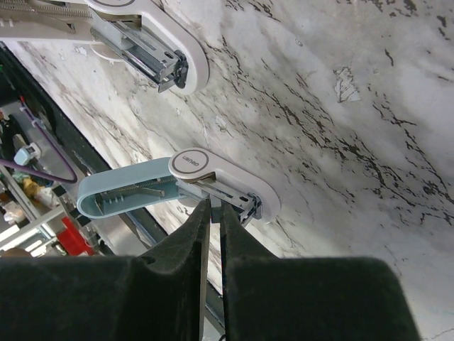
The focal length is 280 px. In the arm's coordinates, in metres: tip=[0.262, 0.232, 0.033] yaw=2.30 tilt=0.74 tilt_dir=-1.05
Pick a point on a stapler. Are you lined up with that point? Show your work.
Stapler: at (181, 174)
Spot straight below the gripper: (219, 208)
Gap right in the picture ≈ -0.025 m
Gap up in the picture ≈ 0.011 m
Picture right, in the arm's axes = (cos(yaw), sin(yaw)) = (cos(2.30), sin(2.30)) = (-0.666, 0.746)
Picture up, in the arm's axes = (-sin(yaw), cos(yaw)) = (-0.746, -0.666)
Move = gap right × picture right + gap up × picture up = -0.025 × (-0.666, 0.746) + 0.011 × (-0.746, -0.666) = (0.008, -0.026) m
Target = tip + move = (0.262, 0.232) + (0.008, -0.026) = (0.270, 0.206) m
Length of the move = √(0.008² + (-0.026)²) = 0.027 m
Lined up (within 0.02 m)? 0.027 ≥ 0.02, so no
